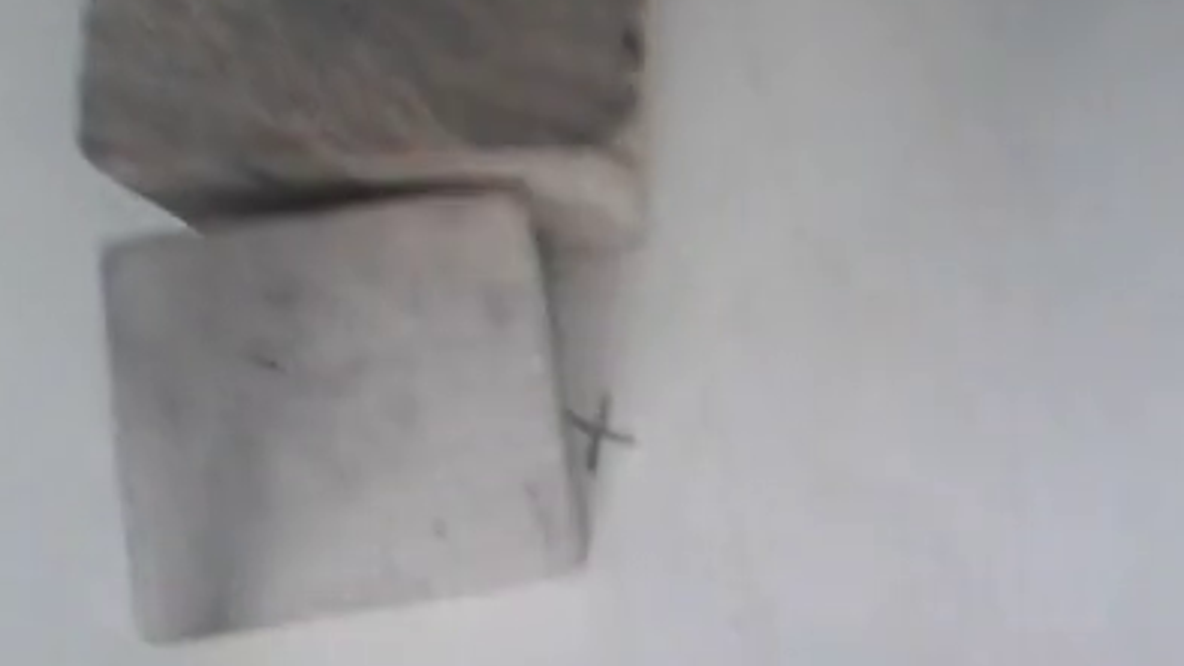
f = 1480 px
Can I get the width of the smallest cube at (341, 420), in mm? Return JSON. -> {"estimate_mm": 40}
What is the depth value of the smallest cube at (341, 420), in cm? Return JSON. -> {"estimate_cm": 13.5}
